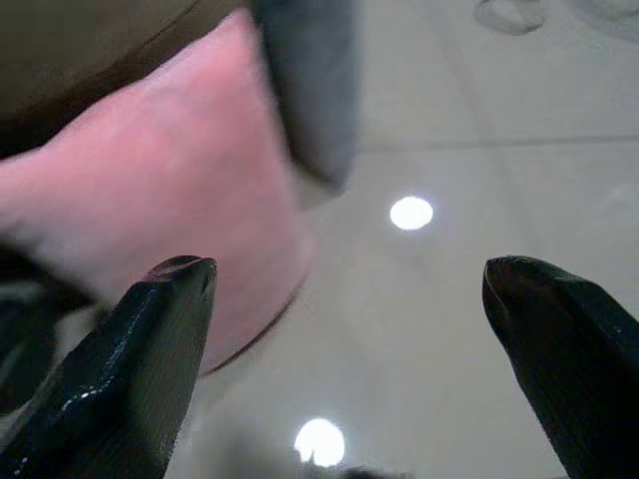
Find the depth of pixel column 132, row 32.
1. 8.8 inches
2. 22.2 inches
3. 14.0 inches
4. 5.6 inches
Answer: 3. 14.0 inches
Where along the depth axis is pixel column 265, row 424, counting from the camera?
1. 81.0 inches
2. 159.6 inches
3. 41.1 inches
4. 20.8 inches
Answer: 4. 20.8 inches
is the camera less than 80 inches away from pixel column 484, row 145
1. No
2. Yes
Answer: 2. Yes
